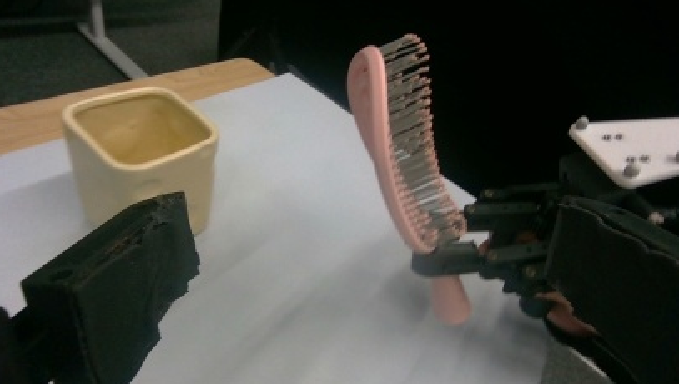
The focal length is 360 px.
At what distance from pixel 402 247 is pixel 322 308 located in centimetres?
12.7

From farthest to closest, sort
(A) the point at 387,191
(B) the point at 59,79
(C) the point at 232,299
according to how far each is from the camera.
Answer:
1. (B) the point at 59,79
2. (C) the point at 232,299
3. (A) the point at 387,191

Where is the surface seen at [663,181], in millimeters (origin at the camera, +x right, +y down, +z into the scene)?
(172, -6, 193)

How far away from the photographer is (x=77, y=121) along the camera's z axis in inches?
9.73

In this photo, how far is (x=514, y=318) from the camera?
384mm

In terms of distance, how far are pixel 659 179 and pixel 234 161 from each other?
1.202 feet

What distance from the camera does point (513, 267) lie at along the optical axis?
0.712 ft

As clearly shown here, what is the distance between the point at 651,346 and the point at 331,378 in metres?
0.250

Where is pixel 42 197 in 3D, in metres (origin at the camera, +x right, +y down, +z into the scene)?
(-0.256, 0.005, 0.304)

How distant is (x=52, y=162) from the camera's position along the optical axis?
0.333 m

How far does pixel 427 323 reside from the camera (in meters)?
0.343

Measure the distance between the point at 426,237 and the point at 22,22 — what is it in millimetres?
2017

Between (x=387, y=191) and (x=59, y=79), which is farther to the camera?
(x=59, y=79)

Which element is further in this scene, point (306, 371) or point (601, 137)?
point (306, 371)

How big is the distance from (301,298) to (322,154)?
0.213 meters

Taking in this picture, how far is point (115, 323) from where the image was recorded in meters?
0.061

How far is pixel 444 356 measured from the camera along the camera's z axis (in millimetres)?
324

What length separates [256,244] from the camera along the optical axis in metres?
0.342

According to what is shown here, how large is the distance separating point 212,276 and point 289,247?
78 mm

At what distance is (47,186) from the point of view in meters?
0.314

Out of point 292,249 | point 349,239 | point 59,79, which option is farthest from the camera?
point 59,79

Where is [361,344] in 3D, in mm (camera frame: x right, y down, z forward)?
(18, 130, 306)

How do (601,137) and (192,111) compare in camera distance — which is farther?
(192,111)
